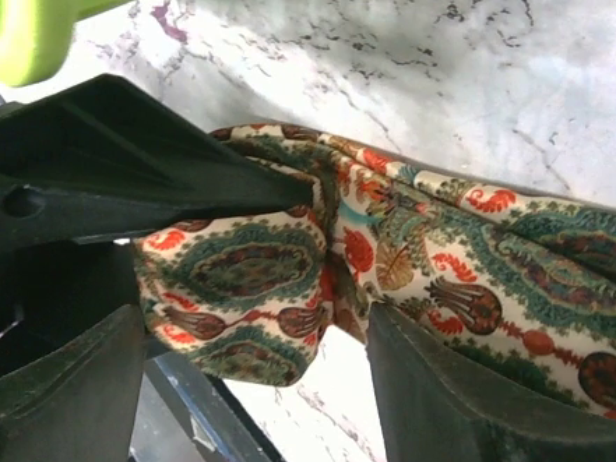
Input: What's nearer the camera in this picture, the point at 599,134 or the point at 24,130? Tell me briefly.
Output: Should be the point at 599,134.
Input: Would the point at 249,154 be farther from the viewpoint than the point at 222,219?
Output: yes
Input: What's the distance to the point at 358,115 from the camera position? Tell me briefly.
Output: About 14.8cm from the camera.
